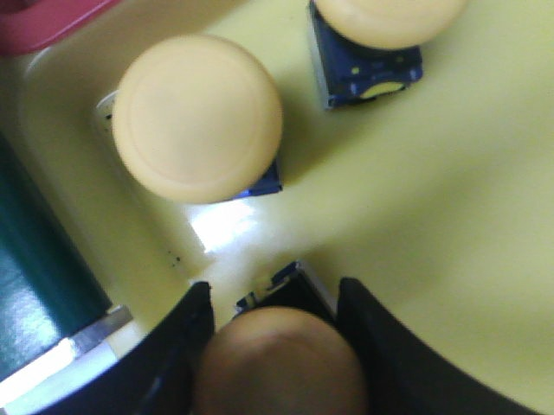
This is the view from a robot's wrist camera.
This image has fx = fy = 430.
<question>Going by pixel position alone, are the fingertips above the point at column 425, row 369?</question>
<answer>yes</answer>
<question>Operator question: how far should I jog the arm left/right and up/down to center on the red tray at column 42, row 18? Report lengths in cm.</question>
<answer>left: 8.1 centimetres and up: 7.7 centimetres</answer>
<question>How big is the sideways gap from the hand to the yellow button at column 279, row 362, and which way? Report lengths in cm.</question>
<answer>left: 0.2 centimetres</answer>
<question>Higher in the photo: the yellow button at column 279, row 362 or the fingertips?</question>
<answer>the fingertips</answer>
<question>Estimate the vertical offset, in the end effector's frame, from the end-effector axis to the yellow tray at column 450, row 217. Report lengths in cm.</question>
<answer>up: 0.5 centimetres</answer>
